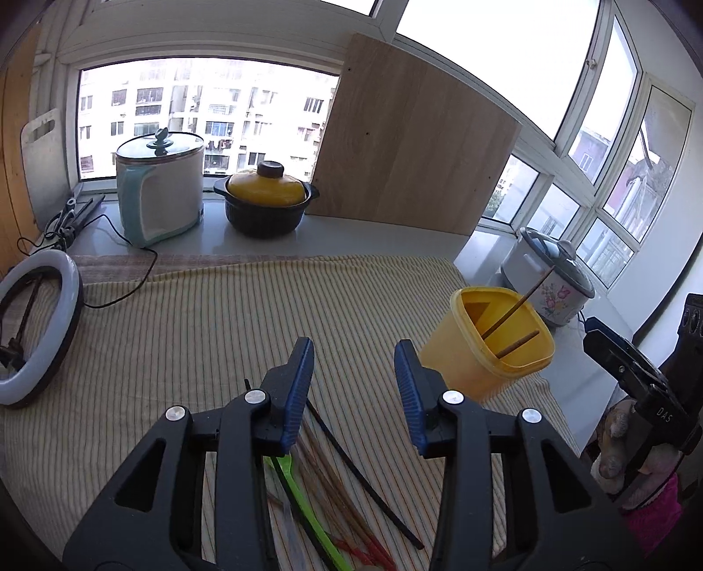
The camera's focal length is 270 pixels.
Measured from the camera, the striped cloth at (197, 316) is 30.1 cm away.
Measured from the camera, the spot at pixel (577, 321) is 67.6 cm away.
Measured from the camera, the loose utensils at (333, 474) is 21.6 cm away.
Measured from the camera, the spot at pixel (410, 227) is 70.7 cm away.
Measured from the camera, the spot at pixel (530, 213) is 99.7 cm away.
